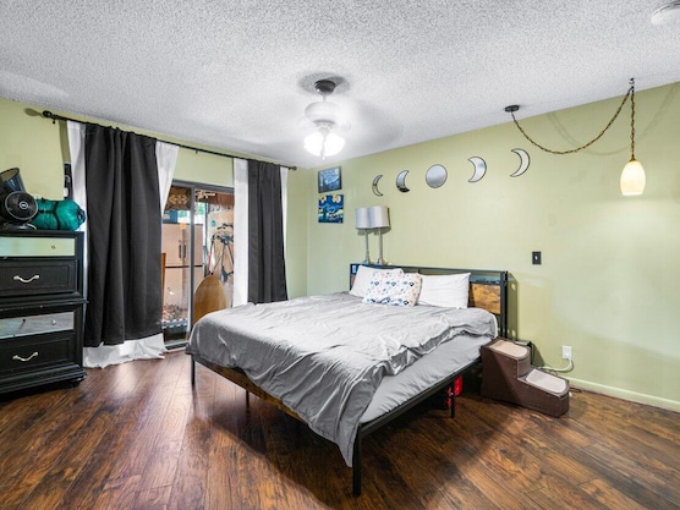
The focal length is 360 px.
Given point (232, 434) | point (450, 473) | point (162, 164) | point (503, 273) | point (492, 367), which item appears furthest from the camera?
point (162, 164)

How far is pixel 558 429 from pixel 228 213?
4.14 meters

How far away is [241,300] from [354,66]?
125 inches

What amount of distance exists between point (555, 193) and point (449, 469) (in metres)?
2.45

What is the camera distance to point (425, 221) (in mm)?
4026

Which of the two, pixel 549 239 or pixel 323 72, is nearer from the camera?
pixel 323 72

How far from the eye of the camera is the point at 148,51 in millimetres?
2349

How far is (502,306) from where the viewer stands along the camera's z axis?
3.25 metres

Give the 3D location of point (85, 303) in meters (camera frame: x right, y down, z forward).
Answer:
(-2.19, 0.42, 3.15)

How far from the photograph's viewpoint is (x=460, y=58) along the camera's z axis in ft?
7.63

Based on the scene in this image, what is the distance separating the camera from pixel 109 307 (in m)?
3.53

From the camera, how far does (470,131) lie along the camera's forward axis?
3.64 meters

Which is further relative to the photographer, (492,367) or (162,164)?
(162,164)

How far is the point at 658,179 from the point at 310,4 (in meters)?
2.77

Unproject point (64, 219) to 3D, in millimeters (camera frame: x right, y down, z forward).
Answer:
(-2338, -301, 3116)

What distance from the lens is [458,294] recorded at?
11.0 feet

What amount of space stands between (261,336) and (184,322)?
277 cm

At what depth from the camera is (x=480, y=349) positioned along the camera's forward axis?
2.82m

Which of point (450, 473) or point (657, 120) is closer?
point (450, 473)

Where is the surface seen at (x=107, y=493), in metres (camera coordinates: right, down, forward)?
(-1.14, 1.17, 1.79)

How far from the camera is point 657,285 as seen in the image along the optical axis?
262cm

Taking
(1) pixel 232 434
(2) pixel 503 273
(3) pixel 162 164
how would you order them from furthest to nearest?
(3) pixel 162 164 → (2) pixel 503 273 → (1) pixel 232 434

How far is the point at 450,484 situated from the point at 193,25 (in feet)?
9.42
